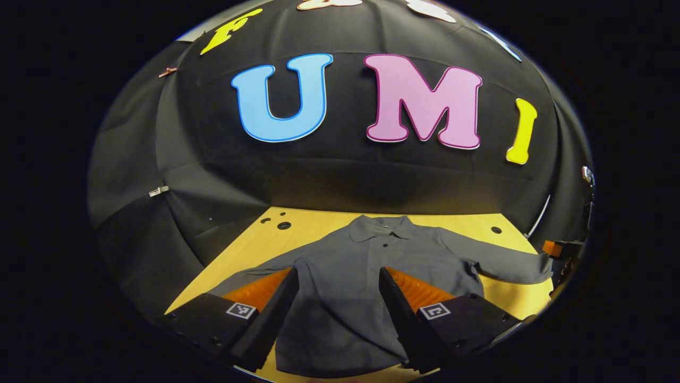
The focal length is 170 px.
The image puts pixel 307,249 at a depth of 449 mm.
From where the picture was taken, the grey shirt at 366,276 is about 339 mm away.
The nearer to the camera, of the wooden table at 249,250 and pixel 216,164, is the wooden table at 249,250.
In camera coordinates, pixel 312,175 has a depth of 551 mm.
The camera is separated from pixel 365,173 by 517 mm.
From the look of it, pixel 279,175 is 575 mm from the camera.
Pixel 383,177 sits 514 mm from the camera.
The depth of pixel 313,187 is 586 mm.
